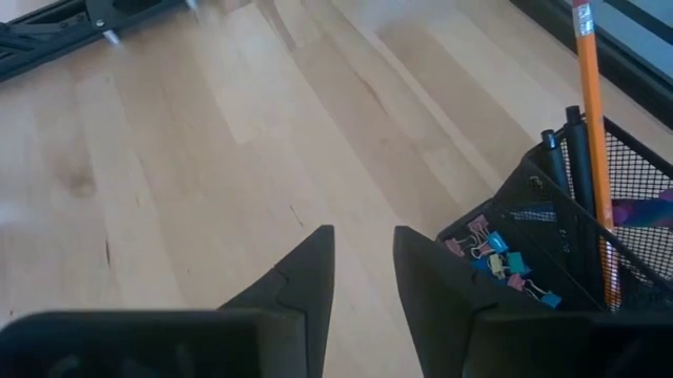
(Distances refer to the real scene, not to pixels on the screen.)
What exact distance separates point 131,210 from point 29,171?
13.8 centimetres

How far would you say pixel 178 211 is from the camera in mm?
311

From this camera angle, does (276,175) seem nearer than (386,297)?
No

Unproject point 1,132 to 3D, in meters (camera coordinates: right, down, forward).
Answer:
(-0.377, -0.064, 0.380)

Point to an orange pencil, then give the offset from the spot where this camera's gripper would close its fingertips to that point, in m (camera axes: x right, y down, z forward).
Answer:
(593, 137), offset (0.127, -0.047, 0.070)

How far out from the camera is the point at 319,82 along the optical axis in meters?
0.36

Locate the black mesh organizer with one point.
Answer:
(547,247)

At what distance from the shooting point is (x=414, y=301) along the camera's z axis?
0.281 feet

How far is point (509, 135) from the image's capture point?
0.30 meters

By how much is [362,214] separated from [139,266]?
0.20 meters

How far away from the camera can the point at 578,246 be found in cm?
20.4

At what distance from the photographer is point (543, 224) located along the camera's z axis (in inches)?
8.67

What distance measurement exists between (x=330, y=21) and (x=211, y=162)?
21.2cm

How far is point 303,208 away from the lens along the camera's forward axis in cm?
29.8

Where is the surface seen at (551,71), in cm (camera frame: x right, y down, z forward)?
(20.9, -11.4, 32.7)

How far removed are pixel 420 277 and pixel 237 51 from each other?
0.38 metres

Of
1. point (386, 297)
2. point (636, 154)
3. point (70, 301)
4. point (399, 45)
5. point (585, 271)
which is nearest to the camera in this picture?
point (636, 154)

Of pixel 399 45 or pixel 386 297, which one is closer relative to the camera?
pixel 386 297

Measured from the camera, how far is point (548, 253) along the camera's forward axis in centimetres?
23.1
